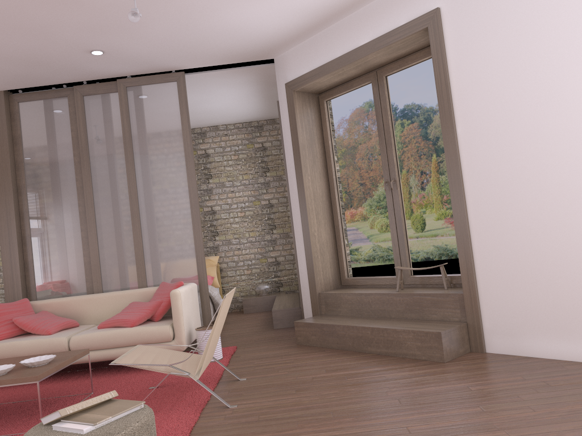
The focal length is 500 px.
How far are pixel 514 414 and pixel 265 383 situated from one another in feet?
6.14

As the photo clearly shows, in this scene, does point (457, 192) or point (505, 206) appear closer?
point (505, 206)

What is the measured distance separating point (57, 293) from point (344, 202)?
139 inches

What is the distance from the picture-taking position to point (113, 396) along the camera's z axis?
2.60 m

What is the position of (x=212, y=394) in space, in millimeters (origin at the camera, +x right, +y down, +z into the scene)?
(-594, 1336, 3803)

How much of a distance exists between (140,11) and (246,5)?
0.94 metres

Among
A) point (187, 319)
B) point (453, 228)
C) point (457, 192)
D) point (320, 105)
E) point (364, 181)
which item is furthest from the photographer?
point (320, 105)

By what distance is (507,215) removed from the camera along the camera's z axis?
3.89 m

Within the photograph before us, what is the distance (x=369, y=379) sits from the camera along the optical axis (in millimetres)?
3721

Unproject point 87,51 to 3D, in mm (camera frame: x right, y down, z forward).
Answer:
(-2070, -1695, 5120)

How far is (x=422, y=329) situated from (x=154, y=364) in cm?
212

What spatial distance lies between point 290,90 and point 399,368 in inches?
129

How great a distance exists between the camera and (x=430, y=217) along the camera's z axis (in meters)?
4.85

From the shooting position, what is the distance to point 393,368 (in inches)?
155

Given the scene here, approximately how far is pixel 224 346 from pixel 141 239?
156 centimetres

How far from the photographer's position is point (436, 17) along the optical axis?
4221 millimetres

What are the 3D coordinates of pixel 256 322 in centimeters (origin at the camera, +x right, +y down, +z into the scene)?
(-49, 148, 711)

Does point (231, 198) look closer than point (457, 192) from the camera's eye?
No

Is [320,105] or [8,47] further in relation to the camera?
[320,105]

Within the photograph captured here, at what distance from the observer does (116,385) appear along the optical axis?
4.36 meters

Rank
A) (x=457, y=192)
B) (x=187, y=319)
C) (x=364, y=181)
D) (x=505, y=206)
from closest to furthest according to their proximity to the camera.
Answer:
1. (x=505, y=206)
2. (x=457, y=192)
3. (x=187, y=319)
4. (x=364, y=181)

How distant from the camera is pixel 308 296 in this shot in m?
5.72

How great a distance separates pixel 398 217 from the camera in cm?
512
